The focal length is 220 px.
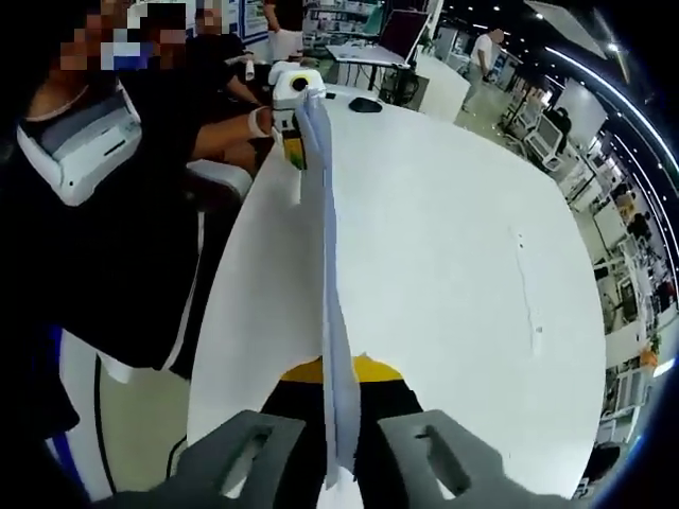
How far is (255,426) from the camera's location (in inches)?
1.91

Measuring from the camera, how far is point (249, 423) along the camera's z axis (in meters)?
0.05

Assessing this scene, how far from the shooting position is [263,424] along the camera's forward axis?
0.05m

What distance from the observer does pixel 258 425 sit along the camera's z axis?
1.94 inches
